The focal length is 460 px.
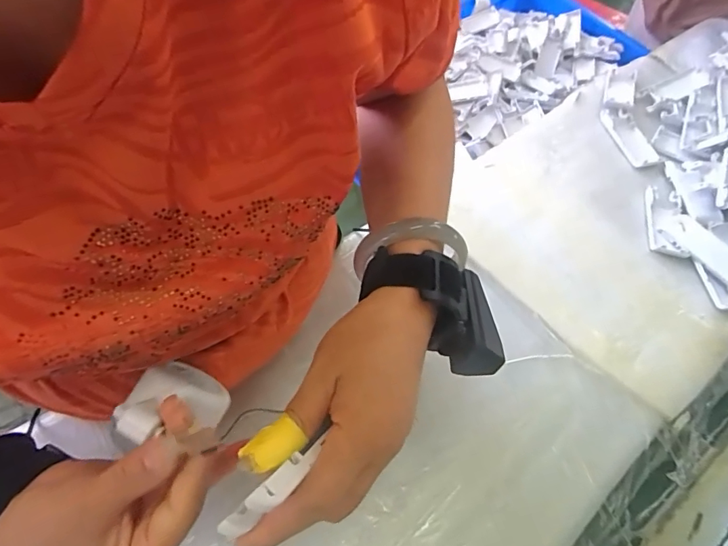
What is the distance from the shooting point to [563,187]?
574 millimetres

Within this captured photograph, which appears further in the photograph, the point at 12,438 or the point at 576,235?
the point at 576,235

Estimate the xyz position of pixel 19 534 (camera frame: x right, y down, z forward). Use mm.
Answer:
(-177, 135, 238)

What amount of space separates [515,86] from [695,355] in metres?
0.557

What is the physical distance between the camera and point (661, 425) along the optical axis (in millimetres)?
422

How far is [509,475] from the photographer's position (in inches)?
15.77

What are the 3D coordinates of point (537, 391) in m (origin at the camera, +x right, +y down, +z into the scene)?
(0.170, 0.116, 0.439)

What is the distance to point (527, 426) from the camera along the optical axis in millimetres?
424

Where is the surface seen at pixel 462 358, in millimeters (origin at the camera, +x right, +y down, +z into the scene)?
(63, 54, 286)

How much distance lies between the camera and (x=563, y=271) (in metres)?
0.498

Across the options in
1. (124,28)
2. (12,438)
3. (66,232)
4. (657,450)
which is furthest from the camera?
(657,450)

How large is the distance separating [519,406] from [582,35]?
2.573 feet

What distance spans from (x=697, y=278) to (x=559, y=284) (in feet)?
0.537

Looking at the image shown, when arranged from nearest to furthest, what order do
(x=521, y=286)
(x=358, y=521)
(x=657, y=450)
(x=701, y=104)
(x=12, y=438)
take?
(x=12, y=438), (x=358, y=521), (x=657, y=450), (x=521, y=286), (x=701, y=104)

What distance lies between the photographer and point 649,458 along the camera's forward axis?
40.9 cm

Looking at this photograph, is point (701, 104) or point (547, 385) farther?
point (701, 104)

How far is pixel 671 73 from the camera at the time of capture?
0.685 m

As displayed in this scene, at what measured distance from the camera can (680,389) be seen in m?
0.438

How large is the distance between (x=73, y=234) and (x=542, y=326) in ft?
1.377

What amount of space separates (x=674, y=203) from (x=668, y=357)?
21.7 centimetres

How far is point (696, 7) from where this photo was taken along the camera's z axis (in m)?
0.785

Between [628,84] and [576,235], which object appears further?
[628,84]

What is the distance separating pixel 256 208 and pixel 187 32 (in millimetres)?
76
